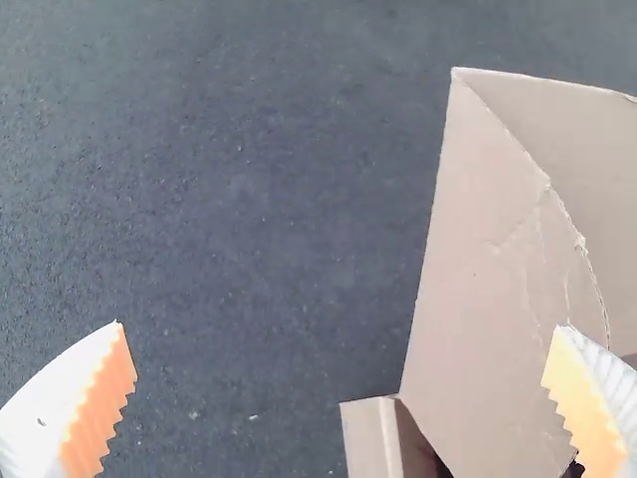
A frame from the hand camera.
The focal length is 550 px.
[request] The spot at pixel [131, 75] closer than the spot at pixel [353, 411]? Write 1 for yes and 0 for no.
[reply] 0
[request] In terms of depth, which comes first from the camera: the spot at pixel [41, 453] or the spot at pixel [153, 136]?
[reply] The closer one is the spot at pixel [41, 453].
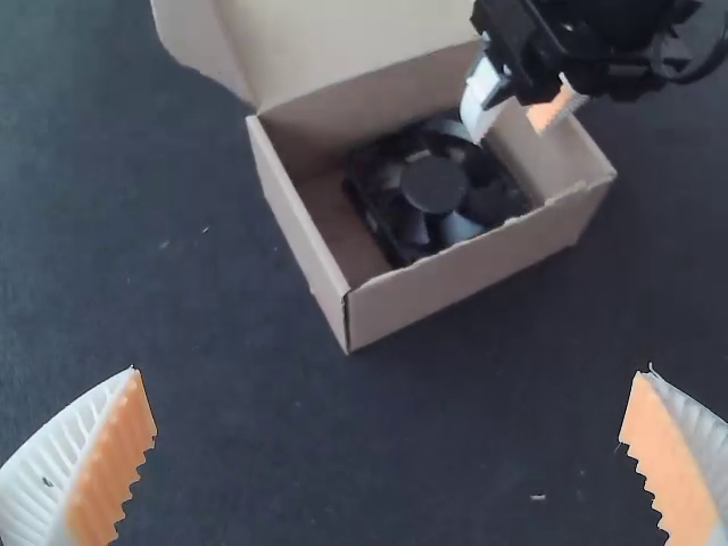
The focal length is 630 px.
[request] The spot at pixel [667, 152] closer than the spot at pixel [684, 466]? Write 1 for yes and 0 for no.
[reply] 0
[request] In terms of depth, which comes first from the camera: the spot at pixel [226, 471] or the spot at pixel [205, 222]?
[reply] The closer one is the spot at pixel [226, 471].
